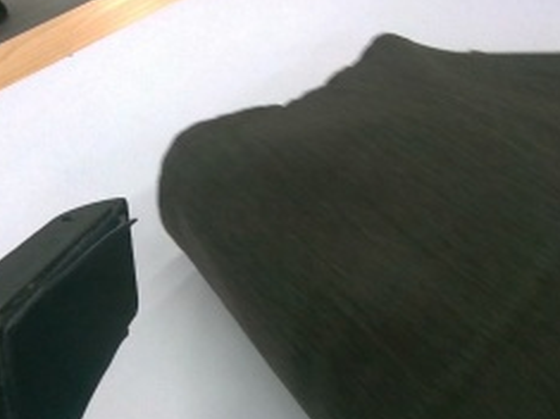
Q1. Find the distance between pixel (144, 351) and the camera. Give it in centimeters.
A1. Roughly 20.7 cm.

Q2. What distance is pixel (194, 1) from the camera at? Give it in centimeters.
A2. Roughly 36.8 cm.

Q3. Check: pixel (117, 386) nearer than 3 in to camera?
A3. No.

